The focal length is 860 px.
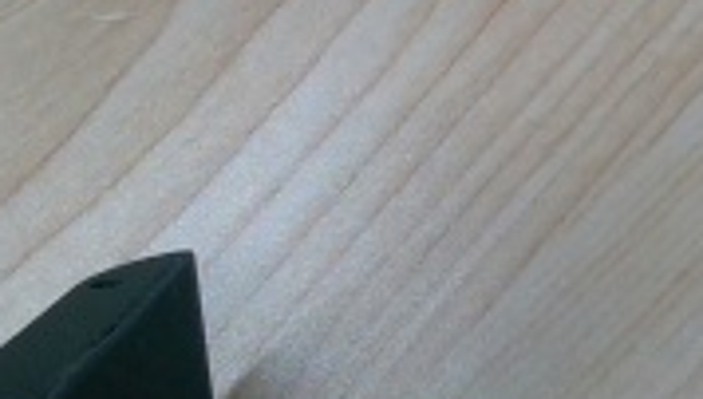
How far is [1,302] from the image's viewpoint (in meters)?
0.119

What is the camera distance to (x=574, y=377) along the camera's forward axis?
0.102 m

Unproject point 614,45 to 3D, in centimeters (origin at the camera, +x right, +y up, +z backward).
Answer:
(4.0, 2.3, -12.9)

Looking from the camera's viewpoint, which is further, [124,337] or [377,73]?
[377,73]

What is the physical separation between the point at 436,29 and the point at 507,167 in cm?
2.7

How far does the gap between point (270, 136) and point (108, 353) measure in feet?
0.191

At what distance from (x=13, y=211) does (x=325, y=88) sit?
1.83 inches

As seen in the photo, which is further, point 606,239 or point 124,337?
point 606,239

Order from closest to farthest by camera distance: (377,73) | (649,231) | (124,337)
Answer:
(124,337)
(649,231)
(377,73)

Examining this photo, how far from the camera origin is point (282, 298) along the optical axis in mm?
114

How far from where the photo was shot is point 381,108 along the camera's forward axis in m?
0.128

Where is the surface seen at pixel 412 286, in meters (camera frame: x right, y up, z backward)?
(0.008, -0.011, -0.112)

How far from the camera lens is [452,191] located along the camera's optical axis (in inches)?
4.68

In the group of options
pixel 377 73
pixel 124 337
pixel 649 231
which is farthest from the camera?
pixel 377 73

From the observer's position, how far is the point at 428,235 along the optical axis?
0.116 m

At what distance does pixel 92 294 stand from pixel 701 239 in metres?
0.075

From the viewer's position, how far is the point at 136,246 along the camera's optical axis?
4.76 inches

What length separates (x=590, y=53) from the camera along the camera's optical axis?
0.129m

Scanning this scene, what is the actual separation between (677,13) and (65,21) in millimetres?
95

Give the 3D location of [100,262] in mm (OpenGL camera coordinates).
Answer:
(-33, -9, -120)

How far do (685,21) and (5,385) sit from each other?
0.107 metres

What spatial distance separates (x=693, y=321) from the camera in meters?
0.104
